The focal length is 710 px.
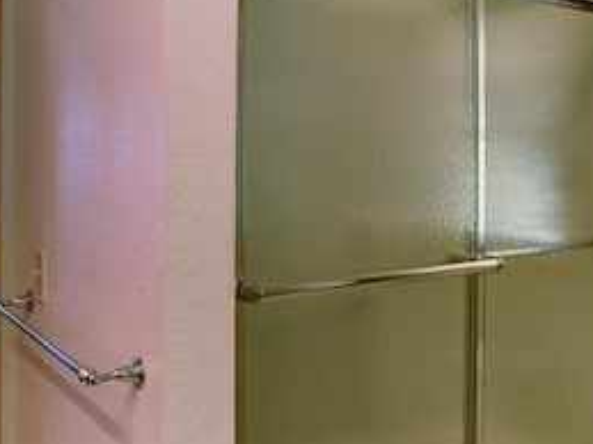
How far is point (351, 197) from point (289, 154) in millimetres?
190

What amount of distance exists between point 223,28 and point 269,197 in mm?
469

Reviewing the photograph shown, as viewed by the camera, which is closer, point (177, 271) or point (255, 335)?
point (177, 271)

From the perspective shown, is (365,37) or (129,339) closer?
(129,339)

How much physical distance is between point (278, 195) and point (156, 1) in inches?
21.1

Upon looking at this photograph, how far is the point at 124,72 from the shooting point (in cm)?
116

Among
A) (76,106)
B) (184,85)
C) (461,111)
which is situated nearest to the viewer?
(184,85)

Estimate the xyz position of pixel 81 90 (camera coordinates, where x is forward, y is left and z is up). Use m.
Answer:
(1.37, 0.41, 0.25)

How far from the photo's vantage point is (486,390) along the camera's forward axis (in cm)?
185

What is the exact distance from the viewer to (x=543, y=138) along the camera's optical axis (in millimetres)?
1953

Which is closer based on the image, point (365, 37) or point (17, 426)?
point (365, 37)

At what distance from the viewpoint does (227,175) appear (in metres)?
1.09

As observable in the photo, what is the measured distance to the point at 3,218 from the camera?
72.3 inches

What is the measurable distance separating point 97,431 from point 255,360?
326mm

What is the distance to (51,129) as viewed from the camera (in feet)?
5.13

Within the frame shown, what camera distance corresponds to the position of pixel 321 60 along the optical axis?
151 cm

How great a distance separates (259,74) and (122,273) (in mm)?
490

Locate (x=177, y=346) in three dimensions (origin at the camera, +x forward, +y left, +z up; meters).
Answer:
(1.06, 0.17, -0.18)

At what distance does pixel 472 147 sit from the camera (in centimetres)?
177

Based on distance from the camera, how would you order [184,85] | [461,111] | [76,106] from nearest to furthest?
[184,85] < [76,106] < [461,111]

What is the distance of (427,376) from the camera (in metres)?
1.75

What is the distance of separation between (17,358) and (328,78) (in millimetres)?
1059

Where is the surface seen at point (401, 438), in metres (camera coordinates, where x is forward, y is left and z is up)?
(1.71, -0.25, -0.51)
